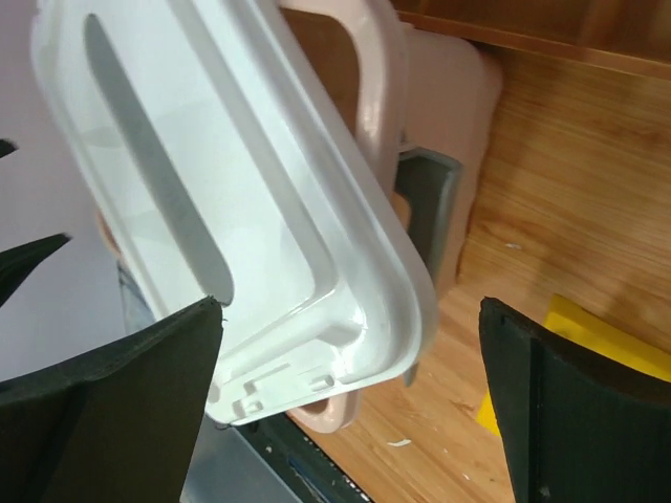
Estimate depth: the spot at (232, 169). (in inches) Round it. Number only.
8
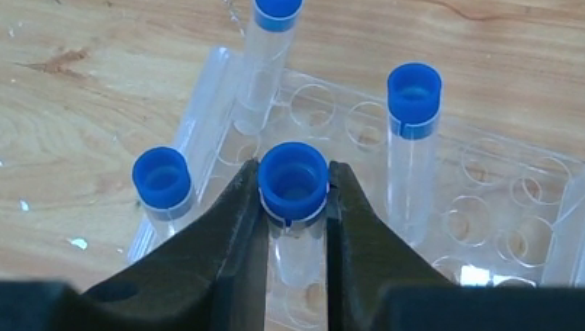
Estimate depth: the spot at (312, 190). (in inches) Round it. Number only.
5
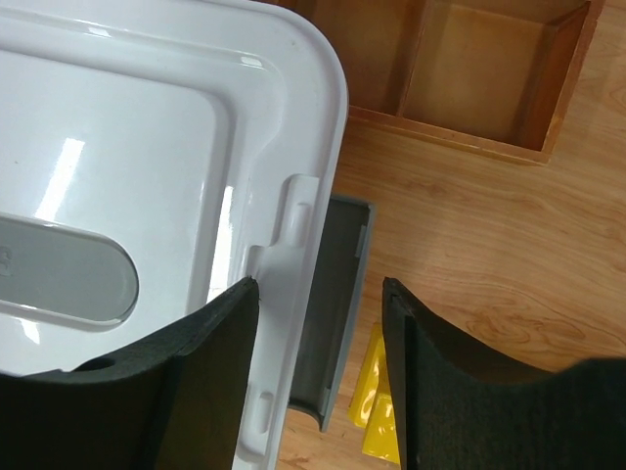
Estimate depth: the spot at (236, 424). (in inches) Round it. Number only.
5
